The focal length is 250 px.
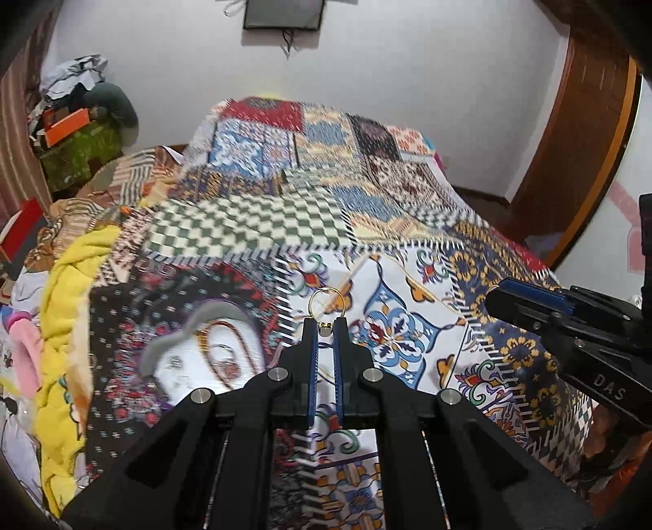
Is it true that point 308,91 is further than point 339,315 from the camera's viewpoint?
Yes

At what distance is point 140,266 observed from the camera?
218 mm

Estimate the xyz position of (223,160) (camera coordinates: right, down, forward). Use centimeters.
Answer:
(-21.5, -21.3, 46.0)

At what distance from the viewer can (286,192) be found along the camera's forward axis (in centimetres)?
42.3

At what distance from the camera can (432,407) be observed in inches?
2.53

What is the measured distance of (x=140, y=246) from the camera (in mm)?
251

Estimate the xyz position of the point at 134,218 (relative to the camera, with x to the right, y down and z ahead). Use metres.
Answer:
(-0.287, -0.066, 0.289)

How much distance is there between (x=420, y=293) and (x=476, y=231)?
17.4cm

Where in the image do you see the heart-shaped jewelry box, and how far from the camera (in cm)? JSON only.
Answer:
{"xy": [204, 359], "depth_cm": 16.1}

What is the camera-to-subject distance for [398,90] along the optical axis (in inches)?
47.19

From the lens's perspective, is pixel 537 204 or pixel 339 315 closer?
pixel 339 315

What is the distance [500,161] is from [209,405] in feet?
7.622

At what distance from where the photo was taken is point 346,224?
30.0cm

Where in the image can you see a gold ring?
[327,304]

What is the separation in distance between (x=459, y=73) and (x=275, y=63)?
112.8 cm

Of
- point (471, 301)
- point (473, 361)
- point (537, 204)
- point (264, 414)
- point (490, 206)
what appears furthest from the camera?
point (490, 206)

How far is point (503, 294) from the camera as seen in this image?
119 mm

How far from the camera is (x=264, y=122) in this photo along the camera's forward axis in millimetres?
582

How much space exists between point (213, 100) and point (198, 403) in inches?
61.04
